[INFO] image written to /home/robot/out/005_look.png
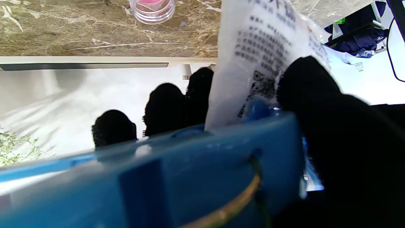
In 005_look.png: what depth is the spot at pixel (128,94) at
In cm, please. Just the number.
61.5
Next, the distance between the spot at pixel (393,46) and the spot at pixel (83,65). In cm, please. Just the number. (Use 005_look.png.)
147.7
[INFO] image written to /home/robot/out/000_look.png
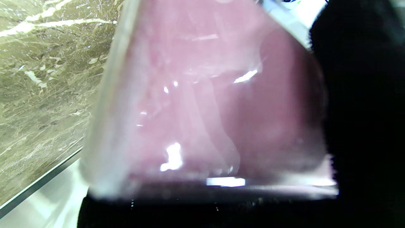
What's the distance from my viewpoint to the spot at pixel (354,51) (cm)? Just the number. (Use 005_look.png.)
98.1
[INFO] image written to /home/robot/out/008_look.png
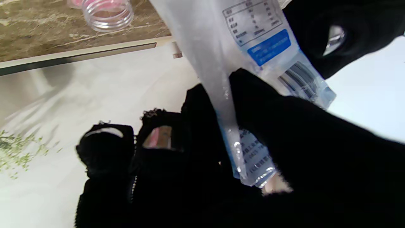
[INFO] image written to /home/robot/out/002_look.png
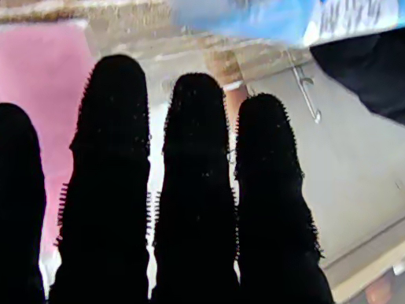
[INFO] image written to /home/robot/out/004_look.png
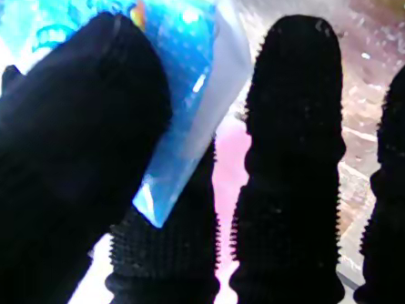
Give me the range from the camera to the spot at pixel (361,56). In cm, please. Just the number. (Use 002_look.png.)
15.2
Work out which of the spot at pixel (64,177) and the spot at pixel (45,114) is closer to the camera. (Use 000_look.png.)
spot at pixel (45,114)
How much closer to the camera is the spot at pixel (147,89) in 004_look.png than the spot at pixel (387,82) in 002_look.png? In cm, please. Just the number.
7.8
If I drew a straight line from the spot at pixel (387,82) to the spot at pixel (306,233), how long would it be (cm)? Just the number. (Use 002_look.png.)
8.5
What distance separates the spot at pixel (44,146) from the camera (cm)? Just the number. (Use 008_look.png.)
49.7
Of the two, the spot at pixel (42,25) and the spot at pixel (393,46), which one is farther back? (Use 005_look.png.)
spot at pixel (393,46)
